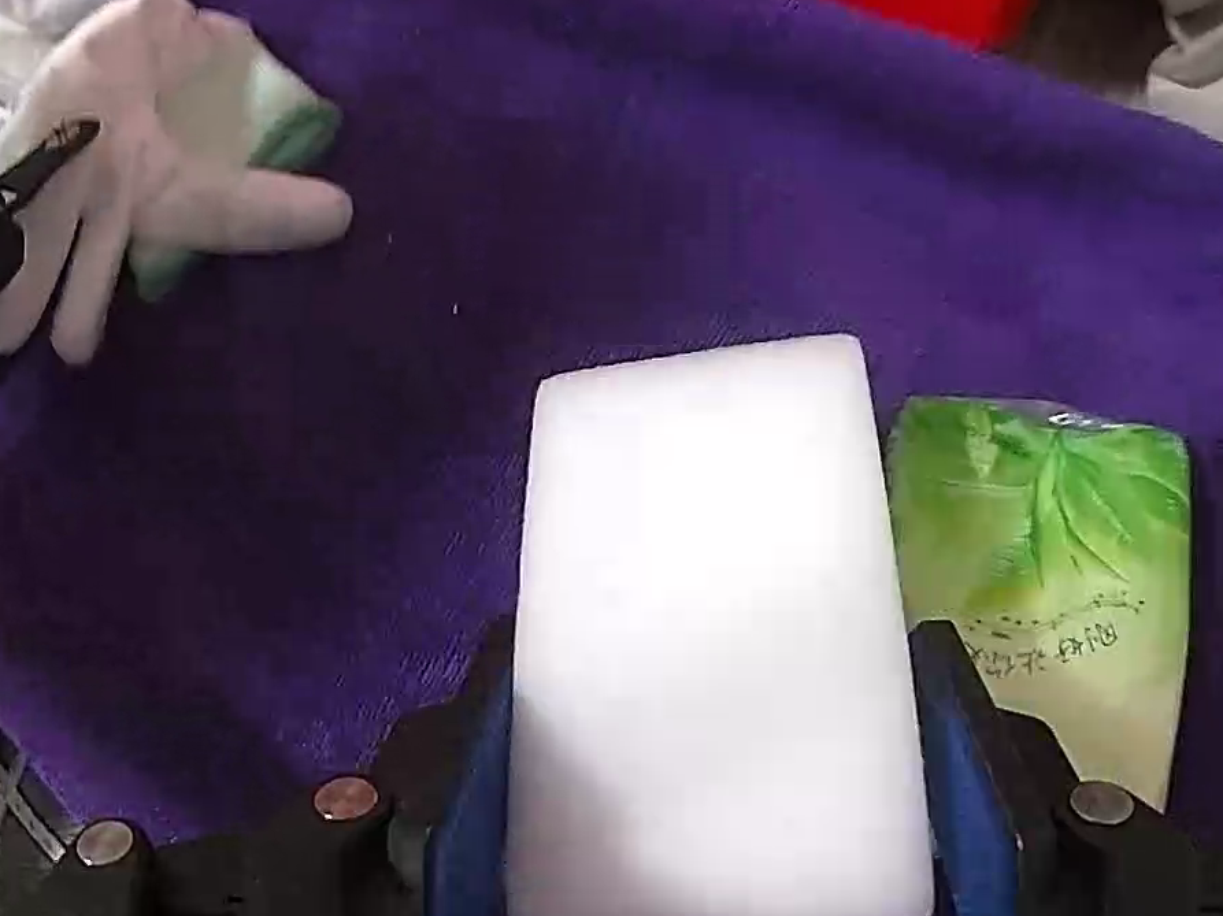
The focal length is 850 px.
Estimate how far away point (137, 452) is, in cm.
16.2
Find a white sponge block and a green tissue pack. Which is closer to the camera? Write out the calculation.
White sponge block: at (718, 724), depth ≈ 9.4 cm
Green tissue pack: at (1045, 527), depth ≈ 12.7 cm
Compare the depths: 9.4 < 12.7
Closer to the camera: white sponge block
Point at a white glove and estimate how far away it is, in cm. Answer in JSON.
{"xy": [140, 58], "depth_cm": 16.9}
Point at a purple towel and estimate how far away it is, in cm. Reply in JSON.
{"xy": [200, 557], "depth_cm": 15.2}
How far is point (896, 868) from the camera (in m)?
0.08
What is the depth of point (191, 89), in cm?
18.3
